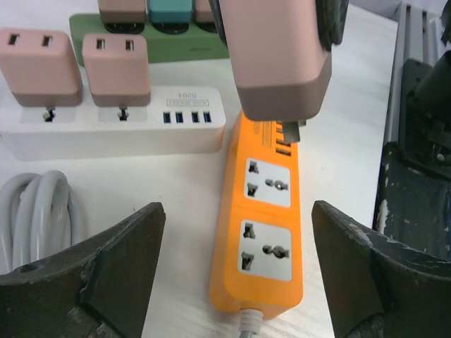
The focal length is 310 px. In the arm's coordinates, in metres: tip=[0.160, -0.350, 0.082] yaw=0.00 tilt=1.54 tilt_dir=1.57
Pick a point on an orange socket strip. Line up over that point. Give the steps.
Orange socket strip: at (256, 256)
Spot straight below the gripper: (238, 208)
Offset right in the picture ≈ 0.018 m
Offset up in the picture ≈ -0.006 m
Picture right, in the arm's axes = (cos(yaw), sin(yaw)) = (cos(0.00), sin(0.00)) = (1.000, 0.000)
Picture up, in the arm's axes = (-sin(yaw), cos(yaw)) = (0.000, 1.000)
Move = offset right × picture right + offset up × picture up = 0.018 × (1.000, 0.000) + (-0.006) × (0.000, 1.000) = (0.018, -0.006) m
New position = tip + move = (0.160, -0.350) + (0.018, -0.006) = (0.178, -0.356) m
Length of the move = √(0.018² + (-0.006)²) = 0.019 m
Lined up before moving (within 0.02 m)? 0.019 < 0.02, so yes
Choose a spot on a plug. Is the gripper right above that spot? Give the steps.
Plug: at (32, 52)
Spot straight below the gripper: (238, 208)
Offset right in the picture ≈ -0.127 m
Offset up in the picture ≈ 0.093 m
Picture right, in the arm's axes = (cos(yaw), sin(yaw)) = (cos(0.00), sin(0.00)) = (1.000, 0.000)
Picture up, in the arm's axes = (-sin(yaw), cos(yaw)) = (0.000, 1.000)
Move = offset right × picture right + offset up × picture up = -0.127 × (1.000, 0.000) + 0.093 × (0.000, 1.000) = (-0.127, 0.093) m
New position = tip + move = (0.160, -0.350) + (-0.127, 0.093) = (0.033, -0.257) m
Length of the move = √((-0.127)² + 0.093²) = 0.157 m
Lined up (within 0.02 m)? 0.157 ≥ 0.02, so no
